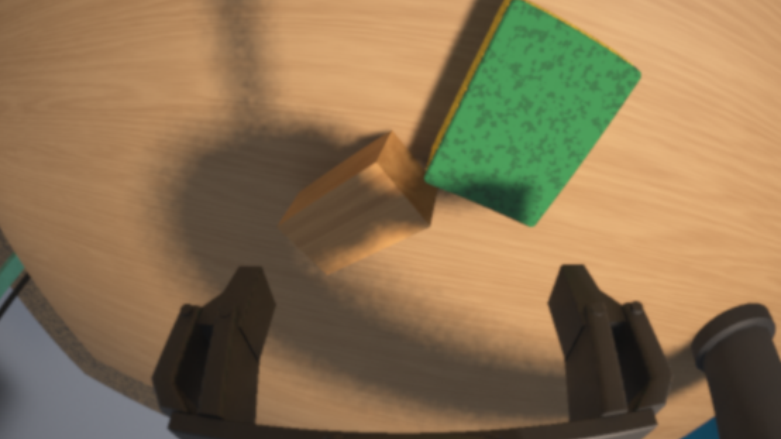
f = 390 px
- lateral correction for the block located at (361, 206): 26 mm left
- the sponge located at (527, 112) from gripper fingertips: 90 mm
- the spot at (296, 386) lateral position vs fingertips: 151 mm left
